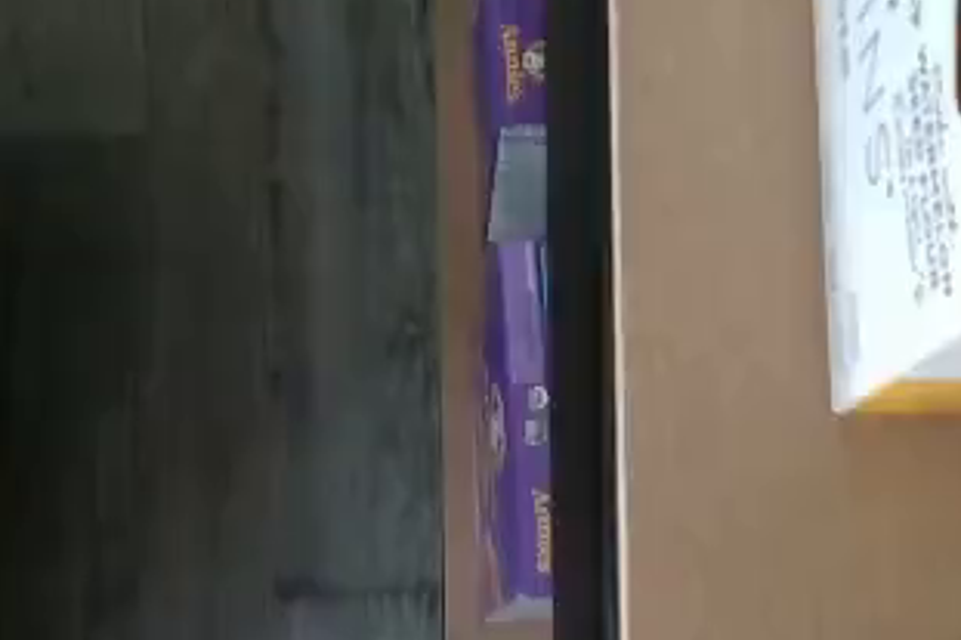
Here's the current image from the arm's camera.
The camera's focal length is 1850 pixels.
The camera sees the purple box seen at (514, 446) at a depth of 0.70 meters.
